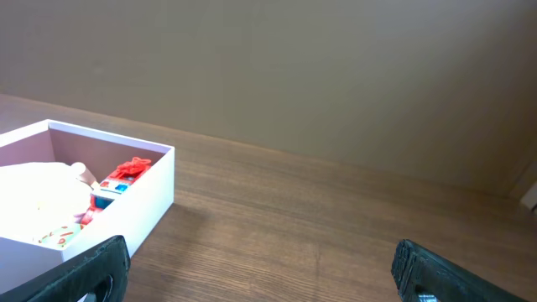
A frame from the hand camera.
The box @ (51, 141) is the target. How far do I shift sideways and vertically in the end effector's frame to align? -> left 12.1 inches, down 3.0 inches
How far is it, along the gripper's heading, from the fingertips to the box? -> ~11.1 inches
